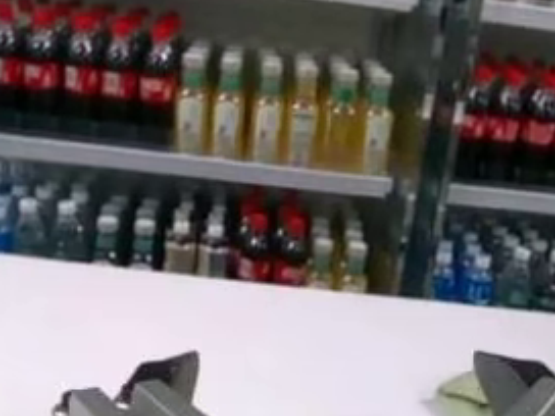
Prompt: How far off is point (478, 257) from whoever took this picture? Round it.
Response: 140cm

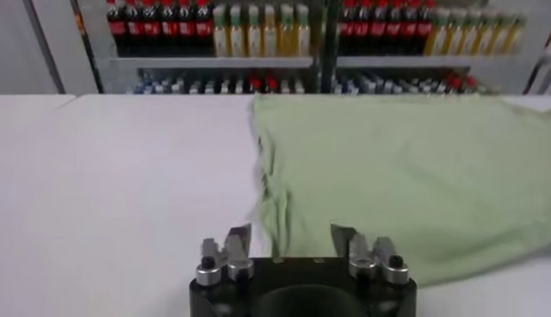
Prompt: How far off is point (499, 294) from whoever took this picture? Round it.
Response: 27cm

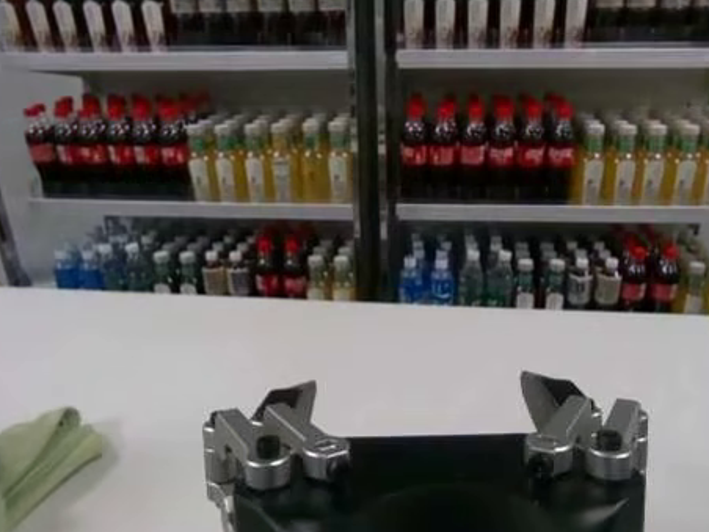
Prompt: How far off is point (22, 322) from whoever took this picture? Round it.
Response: 62cm

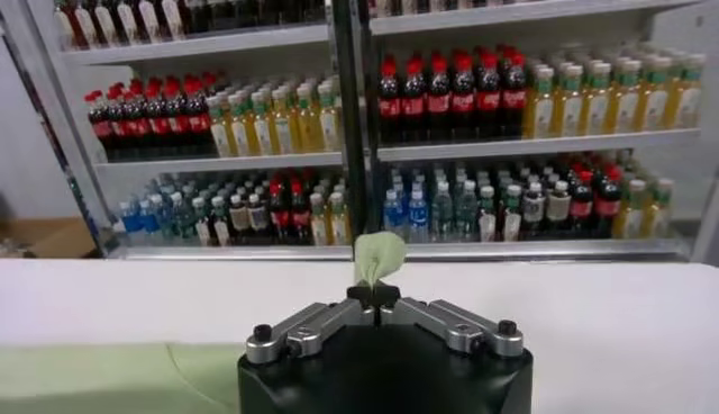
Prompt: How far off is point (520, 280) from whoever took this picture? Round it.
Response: 41cm

